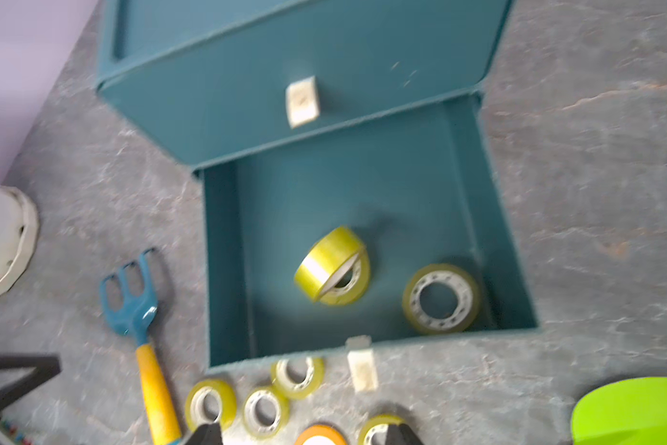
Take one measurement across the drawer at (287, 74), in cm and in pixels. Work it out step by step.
Real span ≈ 18.7 cm
Edges: (98, 74), (485, 74)
Apparent span = 485 − 98 = 387 px
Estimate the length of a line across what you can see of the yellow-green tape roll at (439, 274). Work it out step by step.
Real span ≈ 5.0 cm
Edges: (402, 301), (480, 296)
Apparent span = √((480 − 402)² + (301 − 296)²) = 78 px
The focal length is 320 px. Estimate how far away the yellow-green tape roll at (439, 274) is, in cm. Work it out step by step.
Depth = focal length × real span ÷ apparent span = 320 × 5.0 ÷ 78 = 20.5 cm
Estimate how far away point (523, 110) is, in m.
0.32
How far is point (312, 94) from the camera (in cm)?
15.5
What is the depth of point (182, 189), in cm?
40.8
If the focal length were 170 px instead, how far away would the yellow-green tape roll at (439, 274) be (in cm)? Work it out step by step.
Depth = focal length × real span ÷ apparent span = 170 × 5.0 ÷ 78 = 10.9 cm
